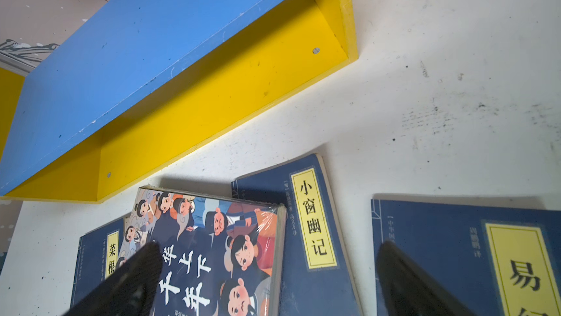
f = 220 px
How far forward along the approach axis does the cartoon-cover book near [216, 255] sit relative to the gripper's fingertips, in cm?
9.8 cm
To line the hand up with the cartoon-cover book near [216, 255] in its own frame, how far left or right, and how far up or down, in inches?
2.3 in left, 5.7 in down
